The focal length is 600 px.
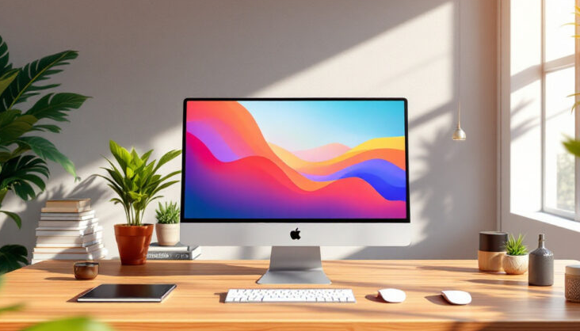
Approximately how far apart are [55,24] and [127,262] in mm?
2051

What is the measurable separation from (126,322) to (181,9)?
2615mm

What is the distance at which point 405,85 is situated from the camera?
3.65 meters

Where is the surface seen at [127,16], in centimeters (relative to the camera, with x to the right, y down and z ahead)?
(-98, -90, 365)

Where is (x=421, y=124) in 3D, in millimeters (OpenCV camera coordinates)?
(792, -246, 3647)

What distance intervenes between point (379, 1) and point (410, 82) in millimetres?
524

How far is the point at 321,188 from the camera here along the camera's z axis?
1.94 meters

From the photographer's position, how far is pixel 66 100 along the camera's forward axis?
3.22 m

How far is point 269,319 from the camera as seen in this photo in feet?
4.60

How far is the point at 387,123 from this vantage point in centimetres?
196

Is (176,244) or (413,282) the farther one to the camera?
(176,244)

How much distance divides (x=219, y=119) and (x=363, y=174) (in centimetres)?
50

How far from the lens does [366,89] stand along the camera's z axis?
3.64 m

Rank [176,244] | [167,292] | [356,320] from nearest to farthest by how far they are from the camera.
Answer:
[356,320]
[167,292]
[176,244]

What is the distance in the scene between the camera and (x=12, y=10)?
3.65 m

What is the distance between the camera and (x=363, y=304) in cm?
157

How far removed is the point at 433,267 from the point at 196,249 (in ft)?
4.30

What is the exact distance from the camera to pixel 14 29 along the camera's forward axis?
365 centimetres

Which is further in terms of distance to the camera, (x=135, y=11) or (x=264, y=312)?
(x=135, y=11)

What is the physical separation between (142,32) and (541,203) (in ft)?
8.45

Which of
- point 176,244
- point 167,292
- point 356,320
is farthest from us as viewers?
point 176,244

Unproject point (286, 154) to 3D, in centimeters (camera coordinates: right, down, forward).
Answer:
(-1, -3, 195)
